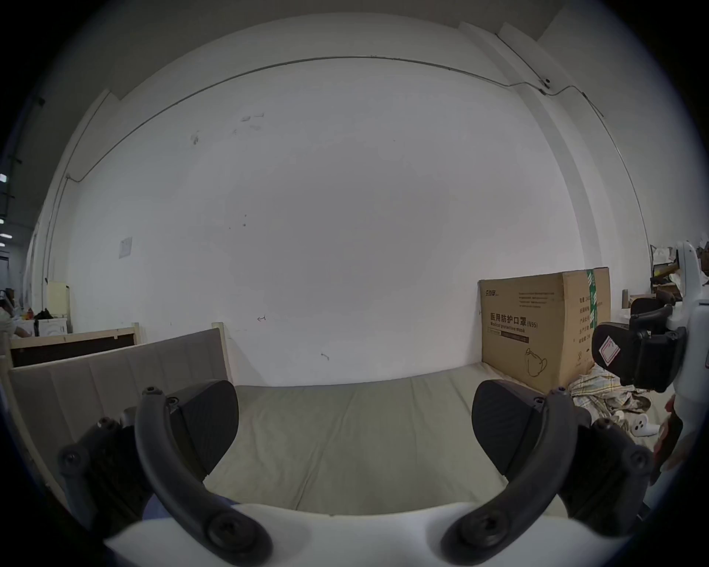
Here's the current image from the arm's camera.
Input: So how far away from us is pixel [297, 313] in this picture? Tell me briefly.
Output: About 42.0 inches.
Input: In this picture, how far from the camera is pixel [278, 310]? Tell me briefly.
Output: Depth: 41.9 inches.
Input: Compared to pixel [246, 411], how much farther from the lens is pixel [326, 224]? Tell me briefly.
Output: Roughly 14.2 inches farther from the camera.
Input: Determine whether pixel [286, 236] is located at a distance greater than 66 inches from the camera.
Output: No.
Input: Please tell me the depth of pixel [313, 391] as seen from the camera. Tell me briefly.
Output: Looks like 38.1 inches.
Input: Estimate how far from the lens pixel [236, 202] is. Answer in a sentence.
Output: That's 42.7 inches.
